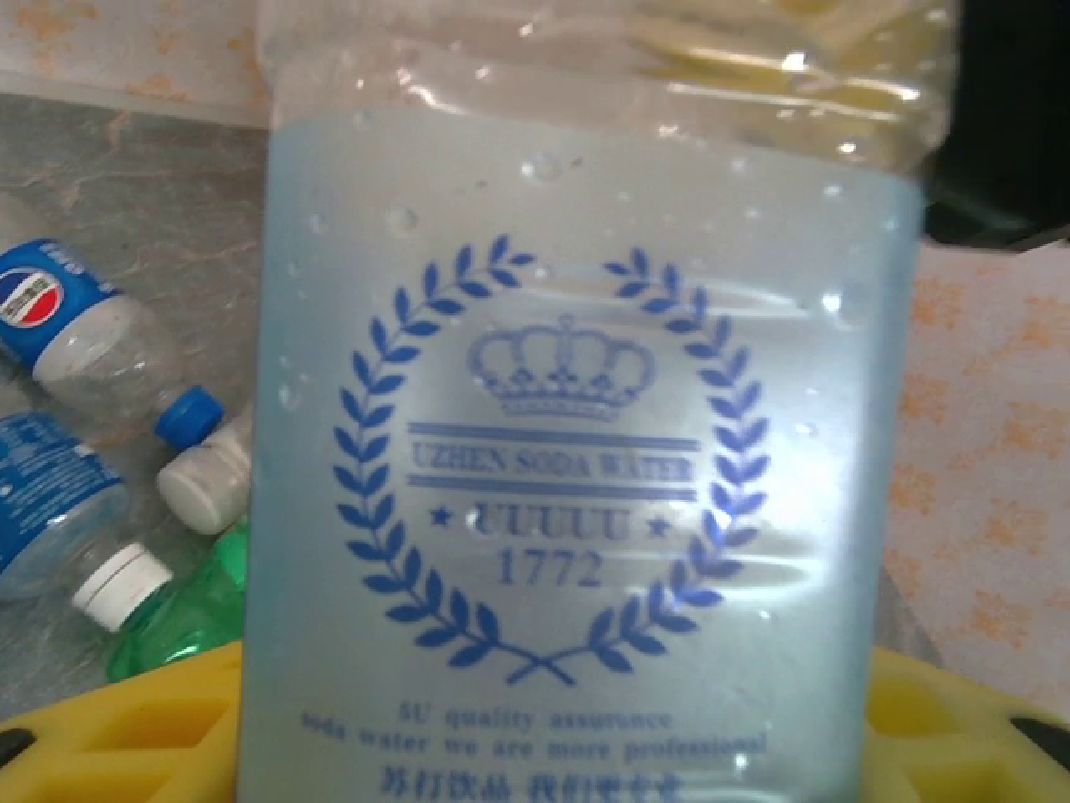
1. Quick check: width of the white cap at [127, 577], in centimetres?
Just about 2.1 cm.
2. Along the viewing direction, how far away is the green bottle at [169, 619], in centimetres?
Close to 25.9 cm.
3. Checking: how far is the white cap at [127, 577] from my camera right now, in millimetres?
It's 263 mm away.
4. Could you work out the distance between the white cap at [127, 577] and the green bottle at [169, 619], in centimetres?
About 2.5 cm.
